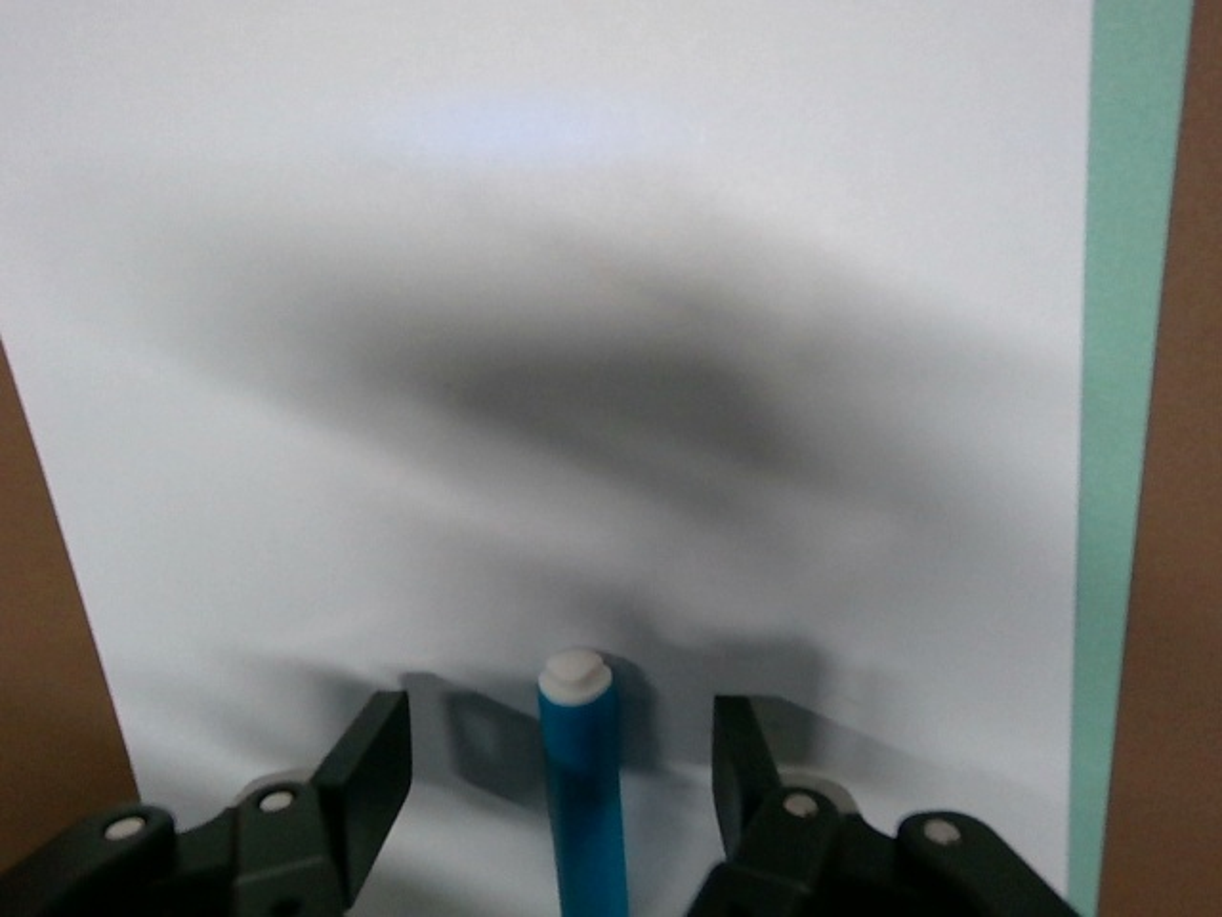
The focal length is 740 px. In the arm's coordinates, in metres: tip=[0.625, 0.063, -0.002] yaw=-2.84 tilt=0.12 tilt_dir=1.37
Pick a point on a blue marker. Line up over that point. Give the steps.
Blue marker: pixel (583, 805)
Spot straight below the gripper: (566, 730)
Gap right in the image ≈ 0.004 m
Gap up in the image ≈ -0.011 m
Image right, in the arm's axes = (cos(yaw), sin(yaw)) = (cos(-2.84), sin(-2.84)) = (-0.955, -0.297)
Image up, in the arm's axes = (-sin(yaw), cos(yaw)) = (0.297, -0.955)
Move = gap right × image right + gap up × image up = 0.004 × (-0.955, -0.297) + (-0.011) × (0.297, -0.955) = (-0.007, 0.009) m
New position = tip + move = (0.625, 0.063) + (-0.007, 0.009) = (0.618, 0.072) m
Length of the move = √((-0.007)² + 0.009²) = 0.011 m
Lined up already (within 0.02 m)? 0.011 < 0.02, so yes
